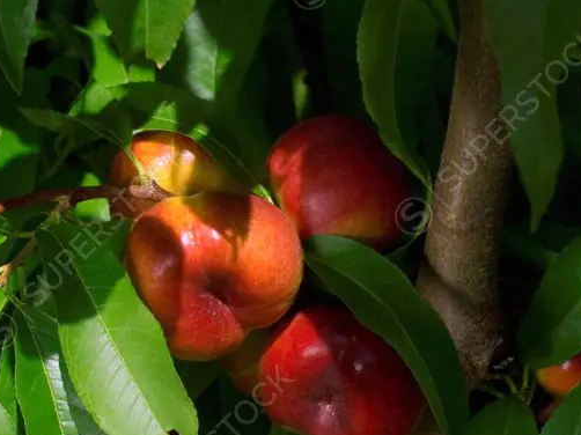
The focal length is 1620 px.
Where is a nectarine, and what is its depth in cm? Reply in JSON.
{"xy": [214, 268], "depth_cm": 59.1}
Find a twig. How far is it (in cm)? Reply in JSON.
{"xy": [85, 193], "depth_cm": 62.4}
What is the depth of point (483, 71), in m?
0.554
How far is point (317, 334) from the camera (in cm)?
61.9
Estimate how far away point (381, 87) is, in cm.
55.0
